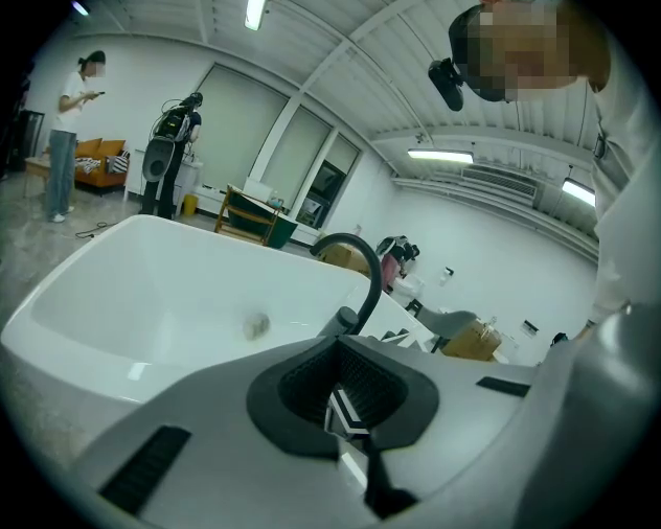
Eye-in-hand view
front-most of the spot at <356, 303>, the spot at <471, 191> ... The spot at <356, 303>
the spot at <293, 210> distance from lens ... 2.9 m
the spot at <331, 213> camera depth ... 3.3 m
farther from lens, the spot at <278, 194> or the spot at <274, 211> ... The spot at <278, 194>
